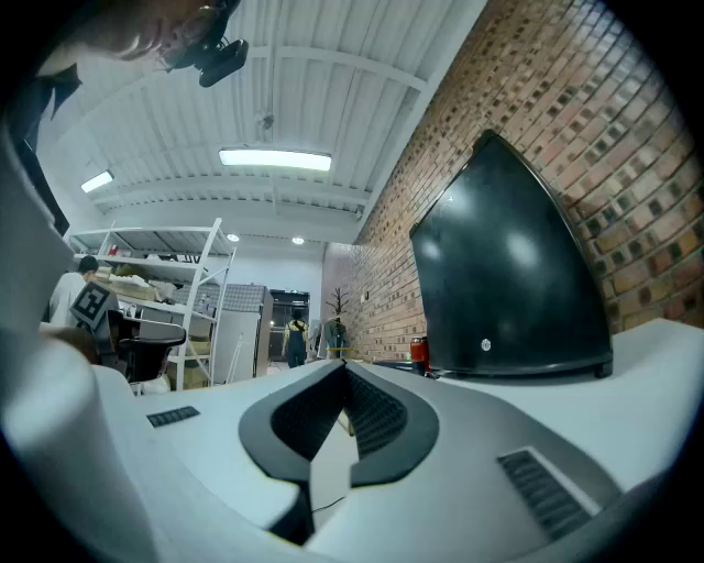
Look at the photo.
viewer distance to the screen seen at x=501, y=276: 9.3 in
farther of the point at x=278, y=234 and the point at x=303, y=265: the point at x=303, y=265
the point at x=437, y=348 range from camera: 15.3 in
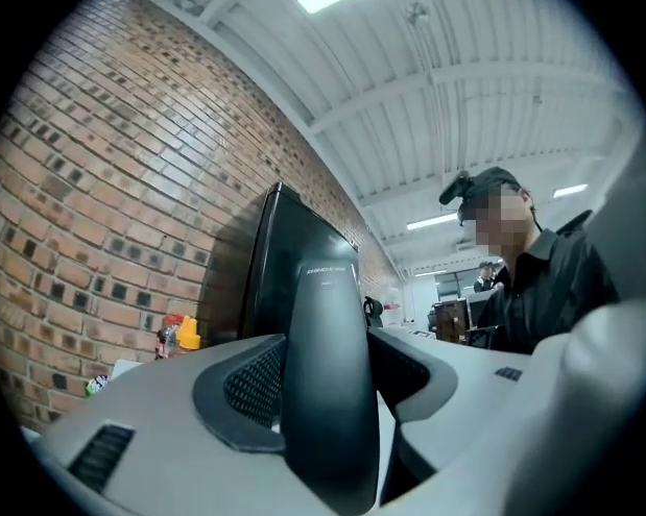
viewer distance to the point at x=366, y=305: 51.1 in
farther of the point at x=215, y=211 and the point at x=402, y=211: the point at x=402, y=211
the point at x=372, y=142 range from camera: 65.2 in
